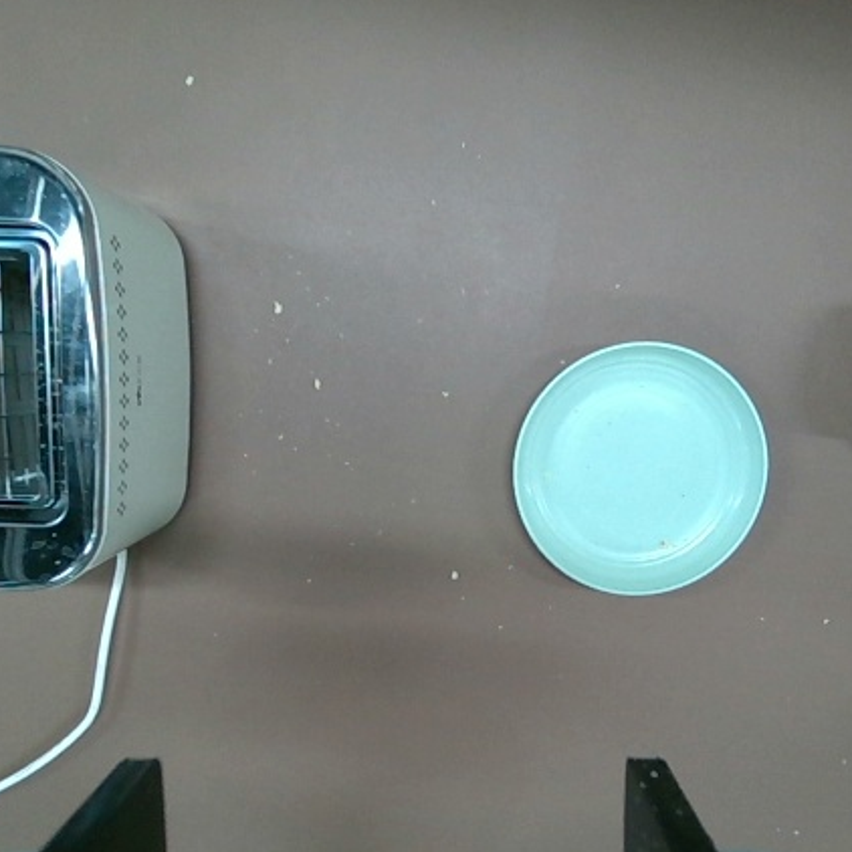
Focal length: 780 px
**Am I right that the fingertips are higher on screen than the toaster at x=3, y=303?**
no

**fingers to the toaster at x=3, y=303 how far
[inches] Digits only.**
15.9

